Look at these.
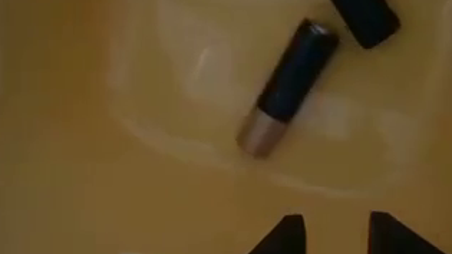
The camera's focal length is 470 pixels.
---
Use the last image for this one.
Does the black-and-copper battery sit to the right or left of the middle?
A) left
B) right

B

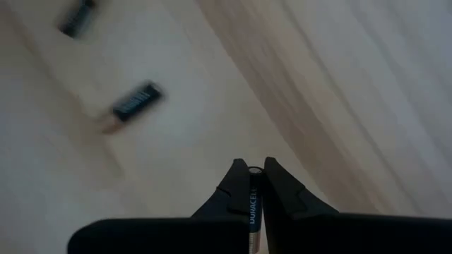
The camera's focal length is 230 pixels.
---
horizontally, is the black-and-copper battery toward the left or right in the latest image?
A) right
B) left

B

